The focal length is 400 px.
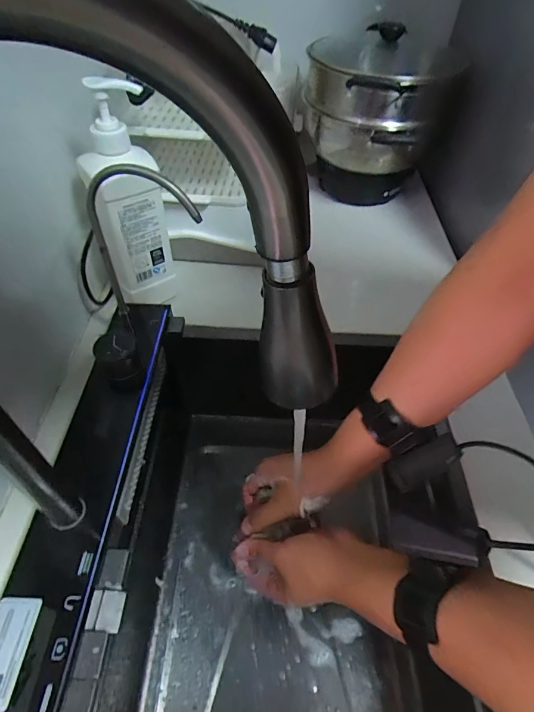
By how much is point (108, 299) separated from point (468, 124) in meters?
0.689

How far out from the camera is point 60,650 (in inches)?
12.38

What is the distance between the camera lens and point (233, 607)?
0.542 meters

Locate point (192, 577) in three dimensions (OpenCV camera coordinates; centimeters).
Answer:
(-10.3, 30.9, 55.7)

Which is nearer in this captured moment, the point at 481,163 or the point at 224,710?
the point at 224,710

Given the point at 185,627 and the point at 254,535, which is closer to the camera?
the point at 254,535

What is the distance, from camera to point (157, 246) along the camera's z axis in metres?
0.547

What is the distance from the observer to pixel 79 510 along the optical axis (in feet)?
1.239

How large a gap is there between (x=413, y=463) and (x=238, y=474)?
356 mm

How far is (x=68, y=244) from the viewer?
1.831 ft

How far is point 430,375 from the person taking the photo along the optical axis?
0.371 m

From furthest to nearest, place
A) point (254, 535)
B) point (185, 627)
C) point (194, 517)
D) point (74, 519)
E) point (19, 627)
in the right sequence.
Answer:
point (194, 517), point (185, 627), point (254, 535), point (74, 519), point (19, 627)

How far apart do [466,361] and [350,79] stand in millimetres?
483

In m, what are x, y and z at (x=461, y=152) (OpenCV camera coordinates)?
(0.355, -0.370, 0.730)

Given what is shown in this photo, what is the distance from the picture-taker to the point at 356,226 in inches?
31.82

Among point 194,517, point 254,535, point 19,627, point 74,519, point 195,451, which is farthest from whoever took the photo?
point 195,451

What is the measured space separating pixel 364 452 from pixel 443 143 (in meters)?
0.628

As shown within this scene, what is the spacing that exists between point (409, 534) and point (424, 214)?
651 millimetres

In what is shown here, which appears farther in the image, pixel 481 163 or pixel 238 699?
pixel 481 163

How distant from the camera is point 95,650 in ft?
1.037

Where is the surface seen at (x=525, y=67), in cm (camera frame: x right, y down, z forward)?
(42.7, -47.6, 66.0)

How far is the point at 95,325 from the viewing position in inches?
23.33

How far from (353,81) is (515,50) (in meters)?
0.293
